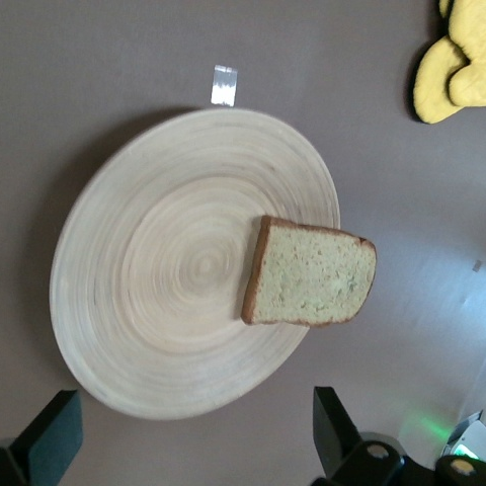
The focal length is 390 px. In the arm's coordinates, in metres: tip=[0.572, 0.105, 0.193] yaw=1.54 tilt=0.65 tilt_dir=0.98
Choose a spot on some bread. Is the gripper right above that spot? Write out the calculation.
Bread: at (312, 277)
Where the gripper would land: (88, 256)
Gap right in the image ≈ 0.219 m
Gap up in the image ≈ -0.076 m
Image right, in the arm's axes = (cos(yaw), sin(yaw)) = (cos(1.54), sin(1.54)) = (0.031, 1.000)
Image up, in the arm's axes = (-sin(yaw), cos(yaw)) = (-1.000, 0.031)
Move = gap right × image right + gap up × image up = 0.219 × (0.031, 1.000) + (-0.076) × (-1.000, 0.031) = (0.083, 0.217) m
Target = tip + move = (0.572, 0.105) + (0.083, 0.217) = (0.655, 0.322) m
Distance to move = √(0.083² + 0.217²) = 0.232 m
Lined up (within 0.02 m)? 0.232 ≥ 0.02, so no
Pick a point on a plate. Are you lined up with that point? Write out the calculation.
Plate: at (152, 265)
Where the gripper would land: (88, 256)
Gap right in the image ≈ 0.058 m
Gap up in the image ≈ -0.032 m
Image right, in the arm's axes = (cos(yaw), sin(yaw)) = (cos(1.54), sin(1.54)) = (0.031, 1.000)
Image up, in the arm's axes = (-sin(yaw), cos(yaw)) = (-1.000, 0.031)
Move = gap right × image right + gap up × image up = 0.058 × (0.031, 1.000) + (-0.032) × (-1.000, 0.031) = (0.034, 0.057) m
Target = tip + move = (0.572, 0.105) + (0.034, 0.057) = (0.606, 0.162) m
Distance to move = √(0.034² + 0.057²) = 0.066 m
Lined up (within 0.02 m)? 0.066 ≥ 0.02, so no
